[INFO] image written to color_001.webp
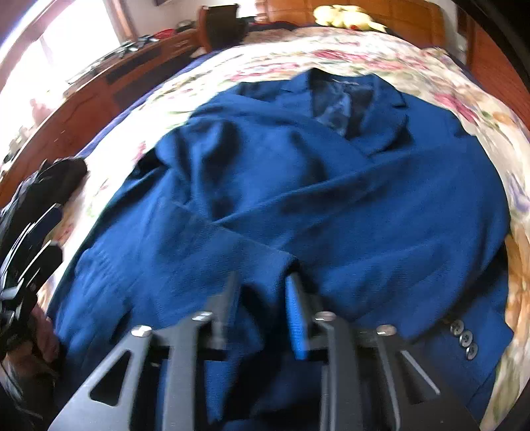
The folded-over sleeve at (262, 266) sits 12.9 cm from the camera.
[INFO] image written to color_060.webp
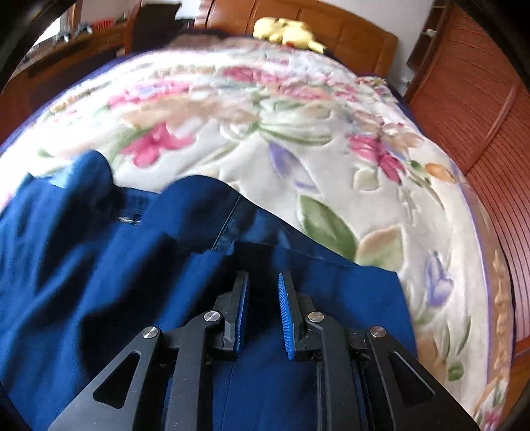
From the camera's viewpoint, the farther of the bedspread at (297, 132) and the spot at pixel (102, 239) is the bedspread at (297, 132).
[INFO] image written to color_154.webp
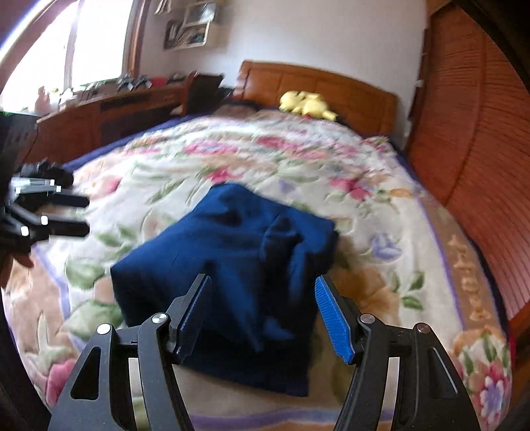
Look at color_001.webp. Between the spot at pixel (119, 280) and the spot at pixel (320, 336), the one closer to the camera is the spot at pixel (320, 336).
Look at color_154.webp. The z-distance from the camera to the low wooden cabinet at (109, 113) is 95.0 cm.
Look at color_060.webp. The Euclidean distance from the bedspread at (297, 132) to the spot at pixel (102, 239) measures 28.1 cm.
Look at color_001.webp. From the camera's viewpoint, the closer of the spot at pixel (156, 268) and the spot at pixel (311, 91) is the spot at pixel (156, 268).
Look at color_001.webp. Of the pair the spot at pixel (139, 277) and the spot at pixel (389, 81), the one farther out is the spot at pixel (389, 81).
